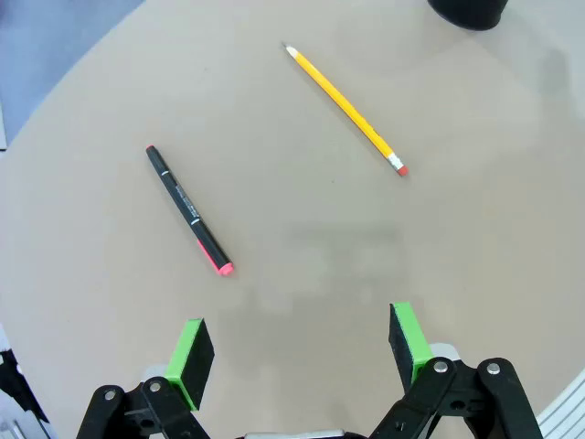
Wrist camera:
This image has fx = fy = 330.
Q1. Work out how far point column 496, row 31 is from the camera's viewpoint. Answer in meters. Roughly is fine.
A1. roughly 0.24 meters

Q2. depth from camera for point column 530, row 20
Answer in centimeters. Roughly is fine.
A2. roughly 23 centimeters

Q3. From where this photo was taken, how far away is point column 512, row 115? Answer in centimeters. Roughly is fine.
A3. roughly 23 centimeters

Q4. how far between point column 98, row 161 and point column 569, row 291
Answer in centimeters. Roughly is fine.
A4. roughly 46 centimeters

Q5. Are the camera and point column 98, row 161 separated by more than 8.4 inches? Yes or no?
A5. yes

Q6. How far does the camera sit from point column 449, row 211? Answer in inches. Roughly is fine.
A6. roughly 9 inches

